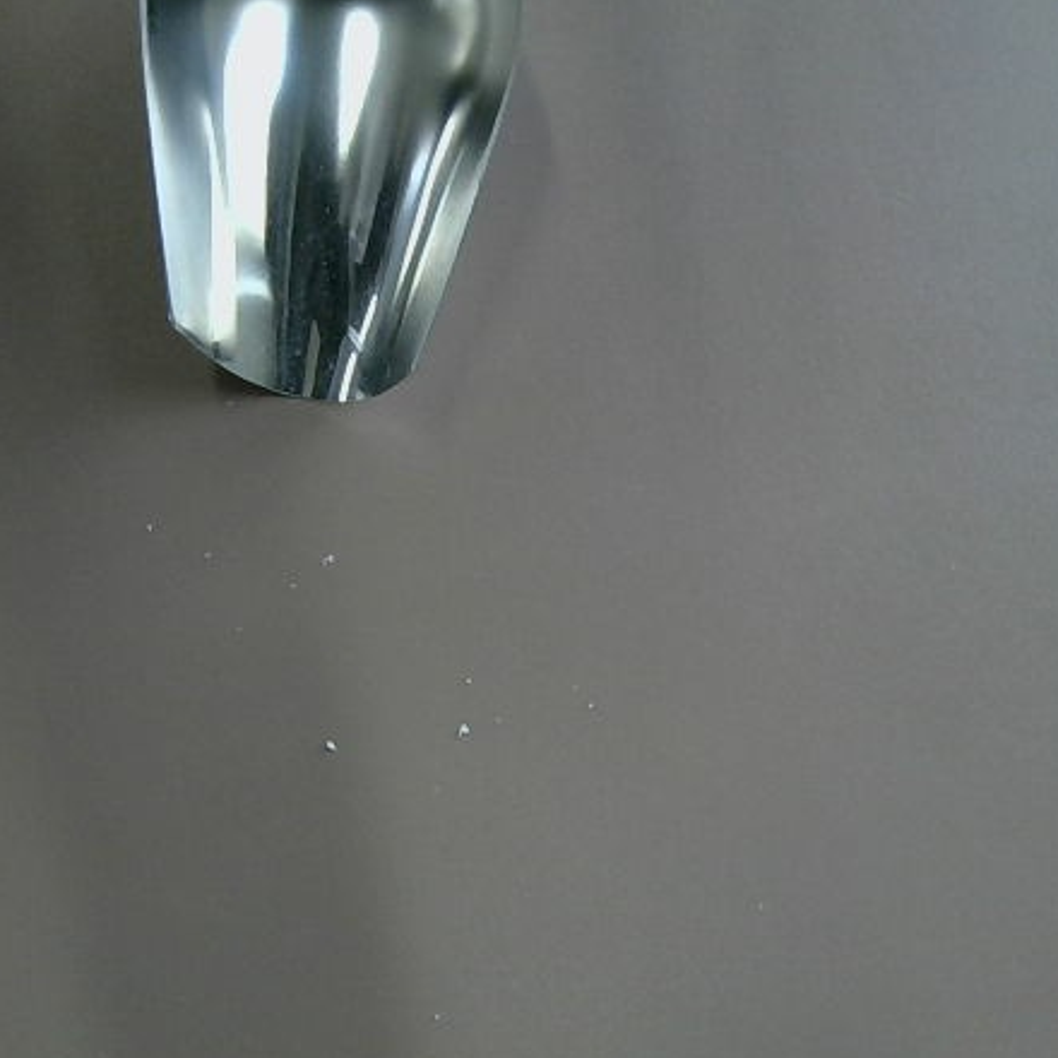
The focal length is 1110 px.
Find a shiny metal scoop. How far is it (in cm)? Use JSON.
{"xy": [328, 87], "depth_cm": 29.5}
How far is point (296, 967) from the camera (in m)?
0.332
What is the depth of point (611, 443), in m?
0.325
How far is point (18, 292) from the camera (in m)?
0.323
